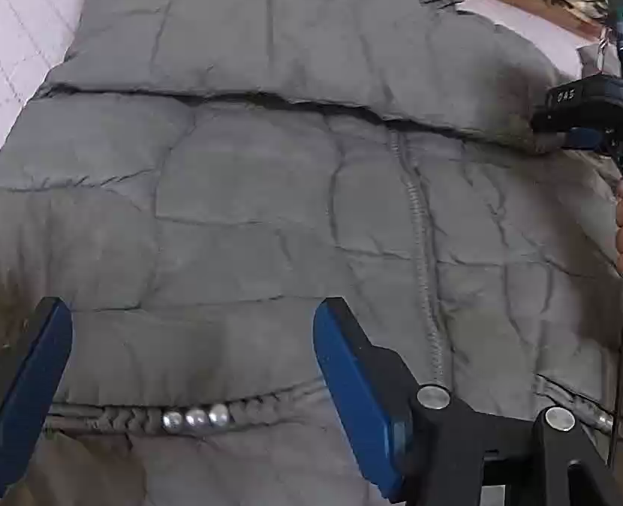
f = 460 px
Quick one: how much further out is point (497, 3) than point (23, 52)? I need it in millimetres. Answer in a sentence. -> Point (497, 3) sits 289 millimetres further back.
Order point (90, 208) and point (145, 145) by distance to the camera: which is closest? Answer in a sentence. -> Point (90, 208) is the nearer one.
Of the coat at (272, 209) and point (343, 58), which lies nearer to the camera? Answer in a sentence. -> The closer one is the coat at (272, 209).
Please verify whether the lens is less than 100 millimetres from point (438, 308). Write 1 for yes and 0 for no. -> 0
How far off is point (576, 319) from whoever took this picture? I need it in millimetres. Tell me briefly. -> Roughly 265 millimetres.
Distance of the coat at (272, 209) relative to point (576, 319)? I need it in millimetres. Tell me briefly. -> Close to 209 millimetres.
